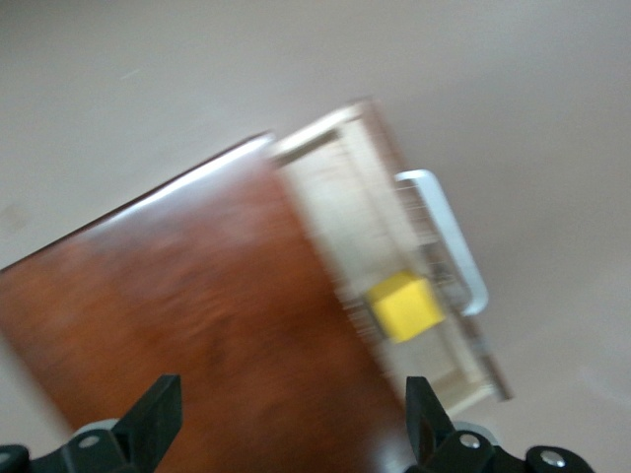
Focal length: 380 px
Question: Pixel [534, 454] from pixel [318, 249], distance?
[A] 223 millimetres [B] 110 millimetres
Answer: A

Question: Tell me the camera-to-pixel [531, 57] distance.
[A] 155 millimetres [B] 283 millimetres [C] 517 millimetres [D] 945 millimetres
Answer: C

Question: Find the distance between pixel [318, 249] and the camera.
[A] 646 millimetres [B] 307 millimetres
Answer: B

